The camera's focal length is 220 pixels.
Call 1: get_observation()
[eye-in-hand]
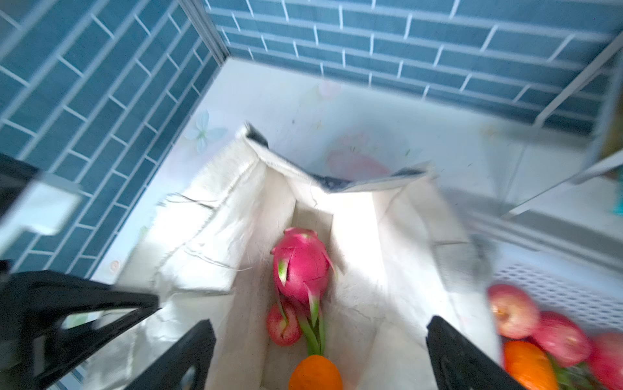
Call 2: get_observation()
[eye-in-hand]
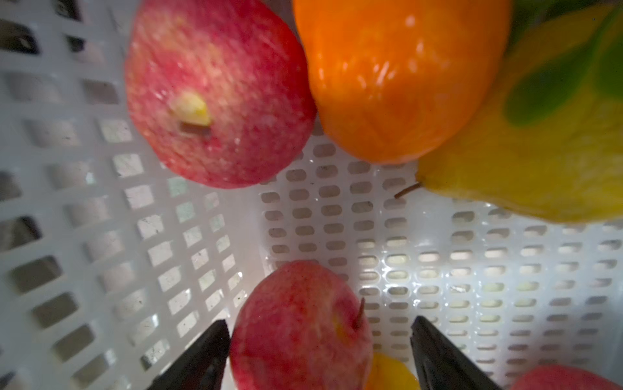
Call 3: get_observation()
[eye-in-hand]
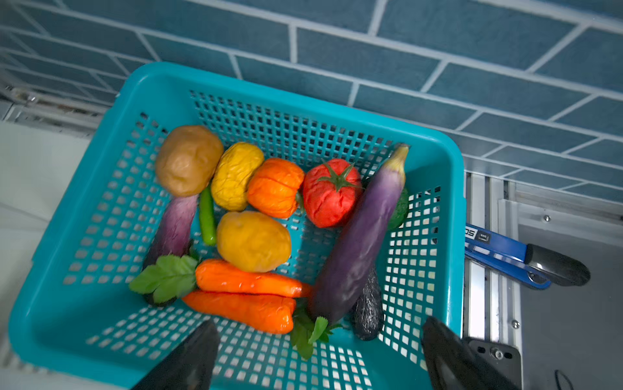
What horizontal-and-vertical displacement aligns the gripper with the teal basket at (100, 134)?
left by 20.1 cm and up by 4.9 cm
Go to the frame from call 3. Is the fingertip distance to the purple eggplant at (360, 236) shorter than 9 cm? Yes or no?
no
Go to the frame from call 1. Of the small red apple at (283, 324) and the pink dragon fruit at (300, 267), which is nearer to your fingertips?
the pink dragon fruit
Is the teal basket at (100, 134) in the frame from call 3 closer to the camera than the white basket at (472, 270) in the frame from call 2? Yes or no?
no
